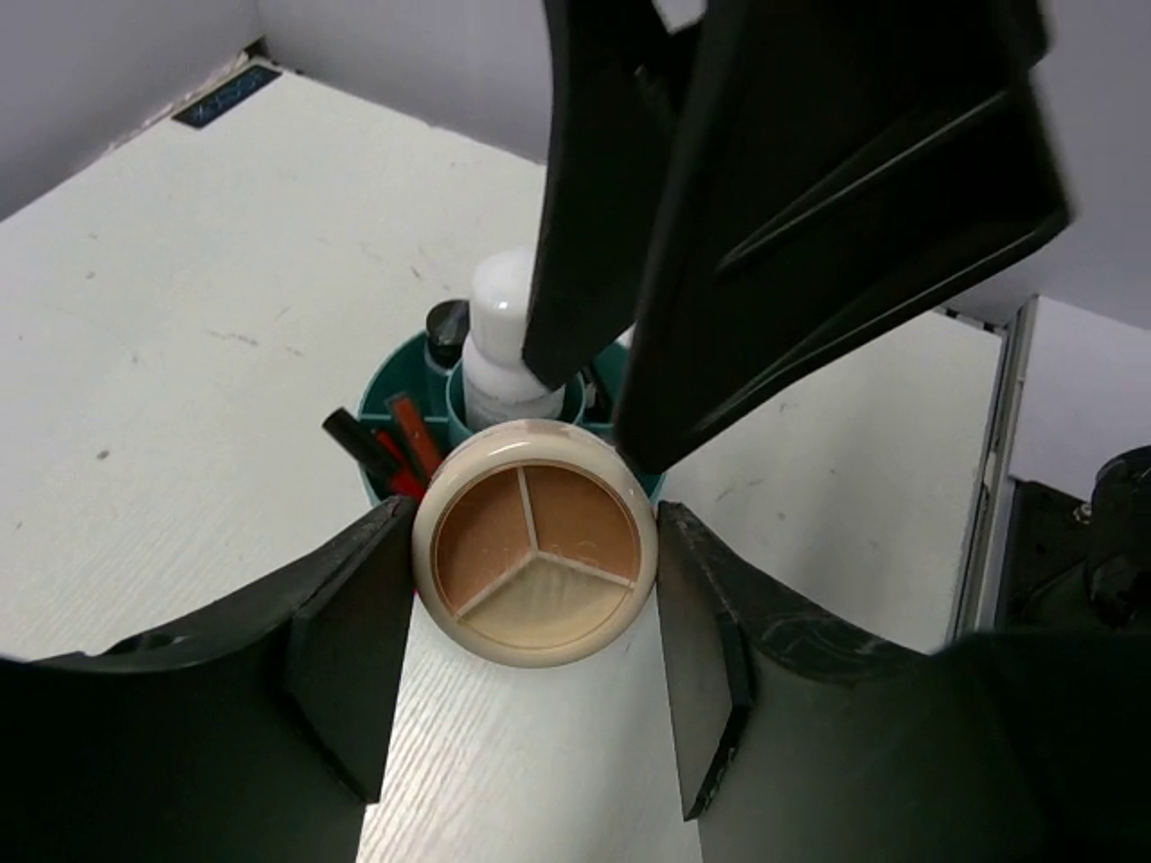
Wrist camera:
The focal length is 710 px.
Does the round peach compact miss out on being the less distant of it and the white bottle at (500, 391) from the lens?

no

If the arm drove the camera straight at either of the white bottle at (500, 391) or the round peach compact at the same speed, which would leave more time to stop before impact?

the white bottle

